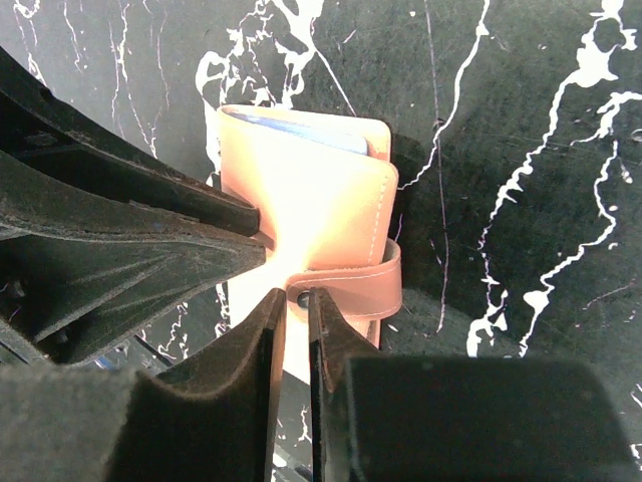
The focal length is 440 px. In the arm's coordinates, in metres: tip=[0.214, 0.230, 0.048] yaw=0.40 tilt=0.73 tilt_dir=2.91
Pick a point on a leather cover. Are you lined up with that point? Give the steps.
Leather cover: at (318, 188)
Going straight down, the gripper lands at: (302, 291)
Gap right in the picture ~ -0.002 m
Gap up in the picture ~ 0.033 m
Picture right, in the arm's axes = (cos(yaw), sin(yaw)) = (cos(0.40), sin(0.40)) = (0.921, 0.389)
Picture up, in the arm's axes = (-sin(yaw), cos(yaw)) = (-0.389, 0.921)
Move = gap right * picture right + gap up * picture up = -0.002 * (0.921, 0.389) + 0.033 * (-0.389, 0.921) = (-0.015, 0.030) m
Target = tip + move = (0.214, 0.230) + (-0.015, 0.030) = (0.199, 0.260) m
Length of the move = sqrt((-0.015)**2 + 0.030**2) = 0.034 m
Lined up (within 0.02 m)? 0.034 >= 0.02, so no
